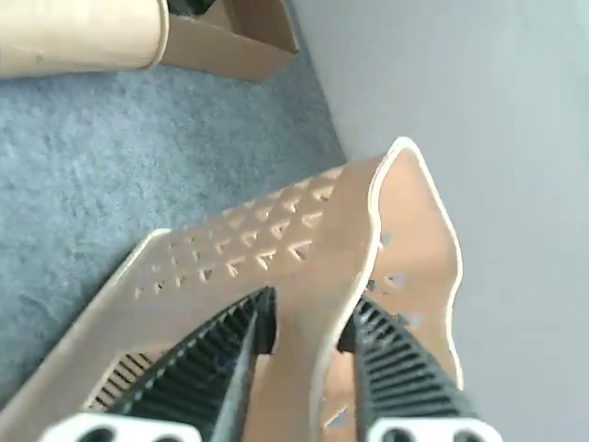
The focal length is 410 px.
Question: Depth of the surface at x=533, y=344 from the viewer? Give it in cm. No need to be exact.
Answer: 37

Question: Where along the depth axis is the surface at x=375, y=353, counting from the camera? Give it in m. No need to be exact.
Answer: 0.10

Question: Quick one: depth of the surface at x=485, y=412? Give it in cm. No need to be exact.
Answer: 40

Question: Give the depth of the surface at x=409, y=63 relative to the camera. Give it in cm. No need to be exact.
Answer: 41

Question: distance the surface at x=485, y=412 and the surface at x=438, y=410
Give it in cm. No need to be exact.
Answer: 38

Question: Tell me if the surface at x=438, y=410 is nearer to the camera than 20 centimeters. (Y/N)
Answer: Y

